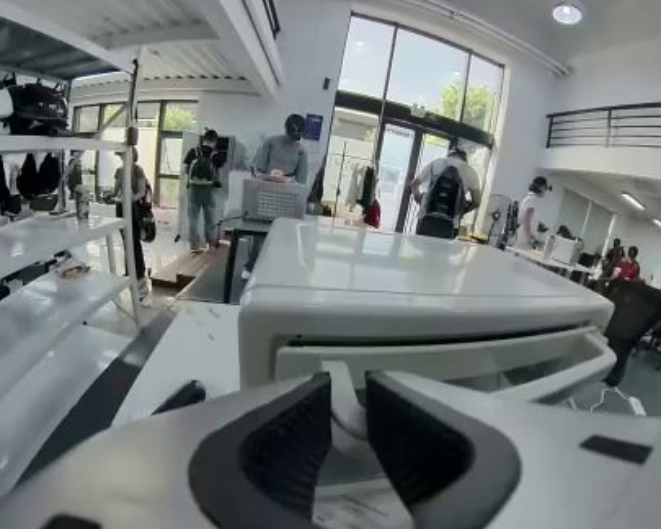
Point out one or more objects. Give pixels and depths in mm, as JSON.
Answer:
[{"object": "oven", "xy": [413, 296], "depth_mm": 172}]

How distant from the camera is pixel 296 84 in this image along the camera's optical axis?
3792mm

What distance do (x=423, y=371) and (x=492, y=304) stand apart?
86mm

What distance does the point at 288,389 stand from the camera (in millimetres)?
89

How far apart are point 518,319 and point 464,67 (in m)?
6.19

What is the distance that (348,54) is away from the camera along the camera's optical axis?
3.75 metres

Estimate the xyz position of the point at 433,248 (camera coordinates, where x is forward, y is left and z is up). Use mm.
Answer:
(325, -143, 21)

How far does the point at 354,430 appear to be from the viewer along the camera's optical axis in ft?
0.33

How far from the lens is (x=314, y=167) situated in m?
4.31

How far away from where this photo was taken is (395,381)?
92 mm

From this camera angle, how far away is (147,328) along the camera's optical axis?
160.4 centimetres

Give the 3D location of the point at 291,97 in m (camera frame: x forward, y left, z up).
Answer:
(3.875, 0.743, 3.012)

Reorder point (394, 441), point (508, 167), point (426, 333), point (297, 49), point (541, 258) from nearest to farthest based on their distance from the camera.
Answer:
point (394, 441) < point (426, 333) < point (541, 258) < point (297, 49) < point (508, 167)

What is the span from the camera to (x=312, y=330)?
0.15m

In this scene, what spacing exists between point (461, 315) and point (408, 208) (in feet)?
16.78

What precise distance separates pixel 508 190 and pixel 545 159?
47.50 inches

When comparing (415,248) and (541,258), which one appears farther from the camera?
(541,258)
